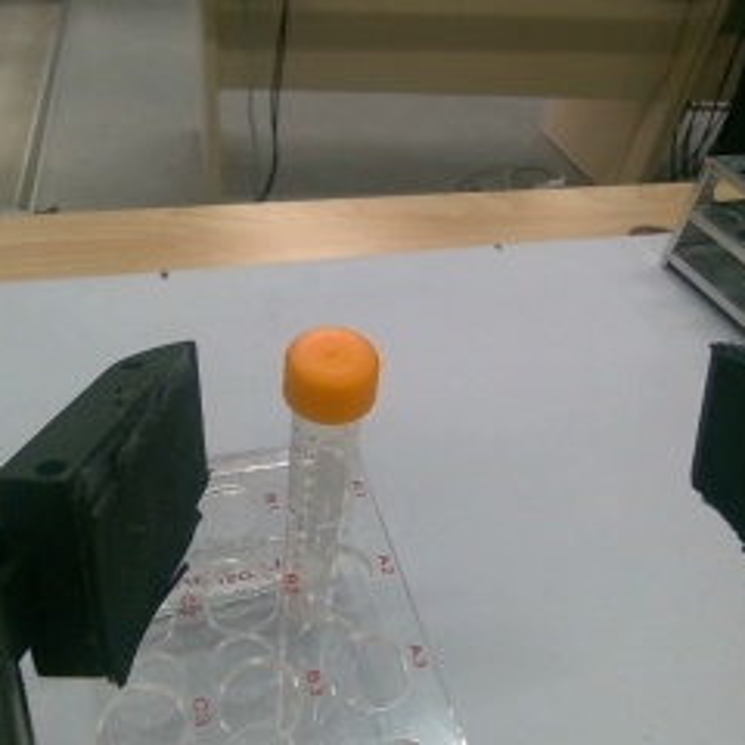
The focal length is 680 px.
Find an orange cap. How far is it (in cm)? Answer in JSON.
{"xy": [333, 364], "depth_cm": 14.4}
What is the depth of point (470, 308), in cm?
37.0
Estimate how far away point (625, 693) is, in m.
0.22
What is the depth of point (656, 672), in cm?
23.0
